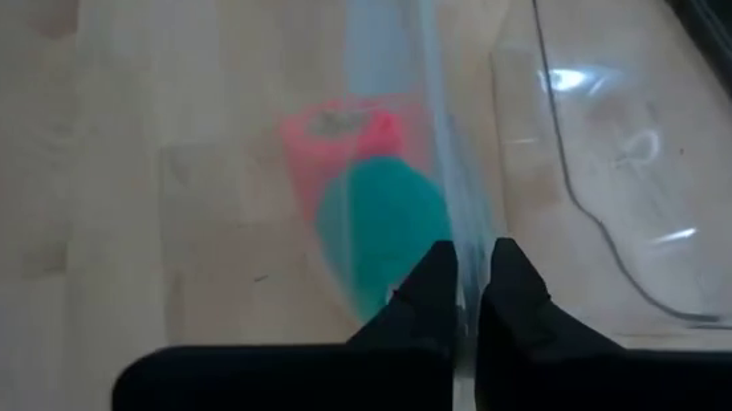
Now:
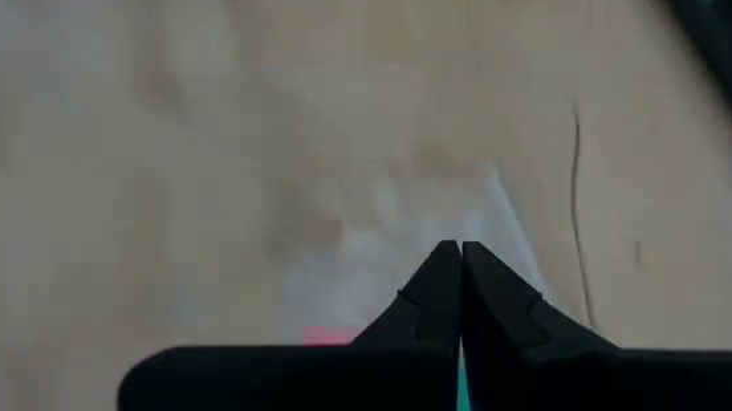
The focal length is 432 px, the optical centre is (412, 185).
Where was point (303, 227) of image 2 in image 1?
[461, 105]
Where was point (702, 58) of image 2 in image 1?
[696, 60]
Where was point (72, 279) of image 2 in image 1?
[259, 107]
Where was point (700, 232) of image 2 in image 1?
[709, 154]
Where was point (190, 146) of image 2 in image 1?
[362, 31]
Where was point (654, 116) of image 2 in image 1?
[675, 85]
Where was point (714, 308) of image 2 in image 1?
[723, 197]
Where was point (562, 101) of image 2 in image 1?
[623, 65]
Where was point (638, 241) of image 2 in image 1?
[677, 153]
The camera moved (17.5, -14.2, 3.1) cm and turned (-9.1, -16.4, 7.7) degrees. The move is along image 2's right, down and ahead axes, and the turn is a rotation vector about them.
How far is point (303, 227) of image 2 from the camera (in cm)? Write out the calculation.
In image 1: (461, 105)
Lens distortion: small
Corrected for the turn = (461, 105) rotated by (9.1, 16.4, -7.7) degrees = (582, 6)
Shift in x = 582 - 303 = 279 px
Pixels from centre = 582 - 412 = 170 px
Depth = (focal length * move right - pixels from centre * move ahead) / shift = (432 * 17.5 - 170 * 3.1) / 279 = (7560 - 527) / 279 = 7033 / 279 = 25.2 cm
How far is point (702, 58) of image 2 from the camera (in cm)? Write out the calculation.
In image 1: (696, 60)
Lens distortion: small
Corrected for the turn = (696, 60) rotated by (9.1, 16.4, -7.7) degrees = (925, -134)
Shift in x = 925 - 702 = 223 px
Pixels from centre = 925 - 412 = 513 px
Depth = (focal length * move right - pixels from centre * move ahead) / shift = (432 * 17.5 - 513 * 3.1) / 223 = (7560 - 1590.3) / 223 = 5969.7 / 223 = 26.8 cm
